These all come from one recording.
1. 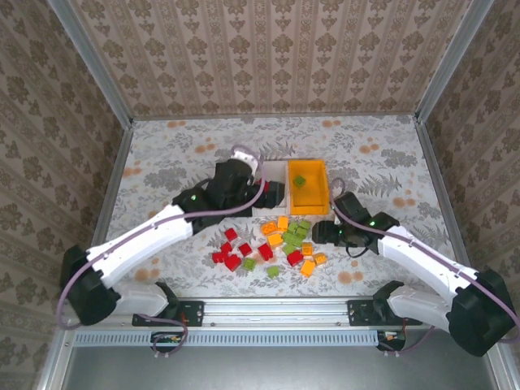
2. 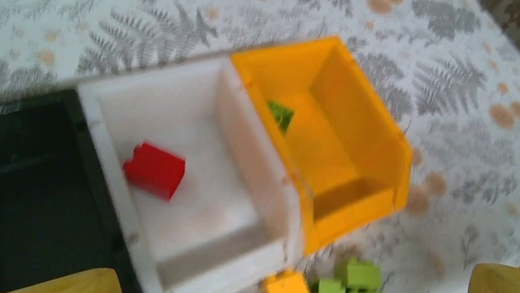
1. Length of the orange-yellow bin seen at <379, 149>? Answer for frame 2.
18.1 centimetres.
